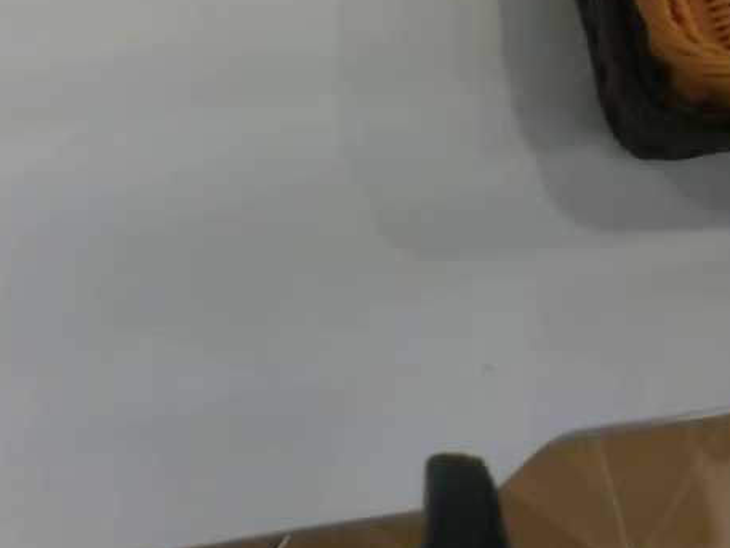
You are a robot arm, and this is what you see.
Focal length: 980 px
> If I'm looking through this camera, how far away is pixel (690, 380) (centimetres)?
48.2 centimetres or so.
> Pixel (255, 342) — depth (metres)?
Estimated at 0.475 metres.
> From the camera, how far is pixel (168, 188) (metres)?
It's about 0.500 metres away.
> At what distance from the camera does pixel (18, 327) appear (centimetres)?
Close to 47.1 centimetres.
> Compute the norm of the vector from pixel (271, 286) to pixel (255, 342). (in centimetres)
About 3.0 centimetres apart.
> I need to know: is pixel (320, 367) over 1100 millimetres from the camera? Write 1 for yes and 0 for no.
0
